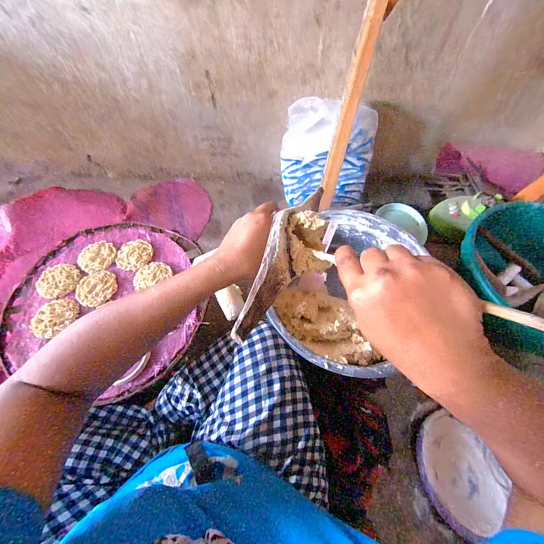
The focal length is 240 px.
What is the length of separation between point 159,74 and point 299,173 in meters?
0.49

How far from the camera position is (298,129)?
73.1 centimetres

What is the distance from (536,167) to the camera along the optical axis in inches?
32.83

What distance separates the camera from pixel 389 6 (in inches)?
16.19

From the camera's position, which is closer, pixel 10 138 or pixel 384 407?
pixel 384 407

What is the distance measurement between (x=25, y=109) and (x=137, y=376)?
1.00m

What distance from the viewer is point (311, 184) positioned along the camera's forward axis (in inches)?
32.61

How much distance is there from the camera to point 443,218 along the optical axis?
797mm

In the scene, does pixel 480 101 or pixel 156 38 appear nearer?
pixel 156 38

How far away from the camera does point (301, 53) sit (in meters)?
0.63

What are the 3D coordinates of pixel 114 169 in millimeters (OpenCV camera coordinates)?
(-624, -405, 959)

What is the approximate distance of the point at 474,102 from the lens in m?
0.76

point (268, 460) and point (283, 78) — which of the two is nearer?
point (268, 460)

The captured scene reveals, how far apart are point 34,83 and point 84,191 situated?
31.9 centimetres

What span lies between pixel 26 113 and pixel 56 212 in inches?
13.13

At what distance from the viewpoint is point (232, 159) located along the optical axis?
90.0cm

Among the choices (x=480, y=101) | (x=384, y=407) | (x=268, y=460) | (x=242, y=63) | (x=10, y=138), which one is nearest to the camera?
(x=268, y=460)

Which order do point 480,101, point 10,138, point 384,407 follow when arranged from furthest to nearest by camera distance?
point 10,138 > point 480,101 > point 384,407

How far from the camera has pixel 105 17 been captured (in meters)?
0.59

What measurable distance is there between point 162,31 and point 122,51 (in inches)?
5.23

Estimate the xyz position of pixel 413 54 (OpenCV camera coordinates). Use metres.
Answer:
(0.367, -0.564, 0.627)

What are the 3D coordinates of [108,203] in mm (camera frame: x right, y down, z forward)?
(-604, -253, 892)

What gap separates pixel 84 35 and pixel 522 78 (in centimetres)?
120.1
